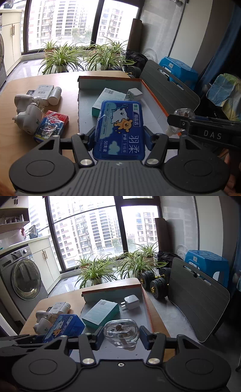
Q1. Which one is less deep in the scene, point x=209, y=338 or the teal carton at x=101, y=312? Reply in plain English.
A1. Comparing how far point x=209, y=338 and the teal carton at x=101, y=312 are from the camera, the nearer is the teal carton at x=101, y=312.

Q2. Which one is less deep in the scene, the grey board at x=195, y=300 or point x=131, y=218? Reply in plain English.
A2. Comparing how far the grey board at x=195, y=300 and point x=131, y=218 are from the camera, the nearer is the grey board at x=195, y=300.

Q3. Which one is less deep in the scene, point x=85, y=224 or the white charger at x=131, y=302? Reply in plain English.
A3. Comparing how far point x=85, y=224 and the white charger at x=131, y=302 are from the camera, the nearer is the white charger at x=131, y=302.

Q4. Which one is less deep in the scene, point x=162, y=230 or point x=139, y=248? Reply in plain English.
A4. Comparing how far point x=162, y=230 and point x=139, y=248 are from the camera, the nearer is point x=162, y=230.

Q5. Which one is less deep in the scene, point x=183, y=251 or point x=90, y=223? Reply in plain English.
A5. Comparing how far point x=183, y=251 and point x=90, y=223 are from the camera, the nearer is point x=183, y=251.

